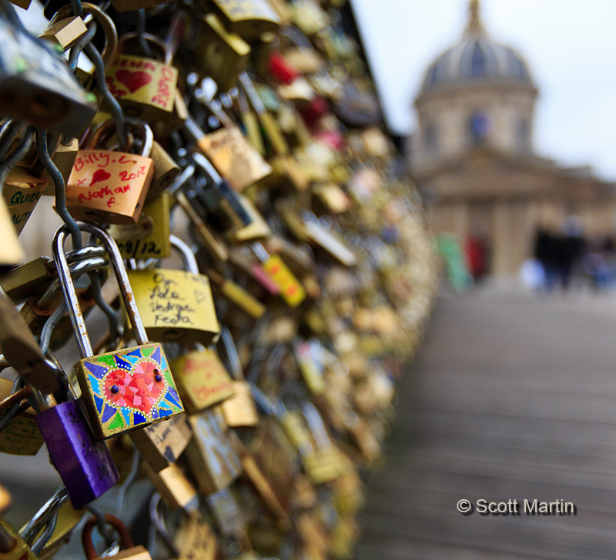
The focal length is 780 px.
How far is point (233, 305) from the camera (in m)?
0.475
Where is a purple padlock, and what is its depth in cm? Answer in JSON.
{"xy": [76, 452], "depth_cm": 27.1}
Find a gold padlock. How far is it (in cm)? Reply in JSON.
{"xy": [176, 301], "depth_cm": 35.1}
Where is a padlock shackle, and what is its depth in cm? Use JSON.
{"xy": [73, 292], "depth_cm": 29.8}
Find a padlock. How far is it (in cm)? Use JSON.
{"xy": [121, 370], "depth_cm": 29.2}
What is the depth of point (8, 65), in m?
0.225
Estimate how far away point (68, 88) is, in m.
0.234
